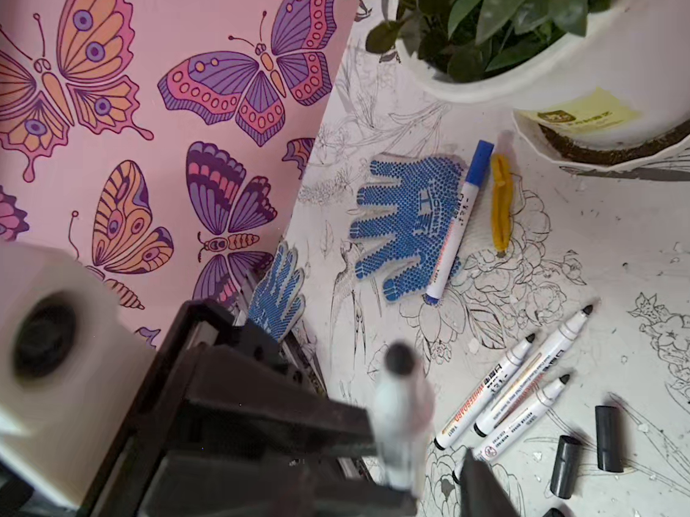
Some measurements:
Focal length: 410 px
gripper has to go left to reach the blue glove seen at (417, 198)? (yes/no)
No.
gripper has to go left to reach the white pen seen at (511, 361)? (yes/no)
No.
gripper has to go left to reach the blue cap seen at (478, 165)? (yes/no)
No.
gripper has to go left to reach the black cap seen at (568, 453)? (yes/no)
No.
how much further forward from fingertips to the black cap seen at (568, 453)
No need to be exact.
118mm more.
How much further along its pointing direction must the tool tip go to reach the level of the blue cap seen at (478, 165)? No need to be exact.
Close to 272mm.
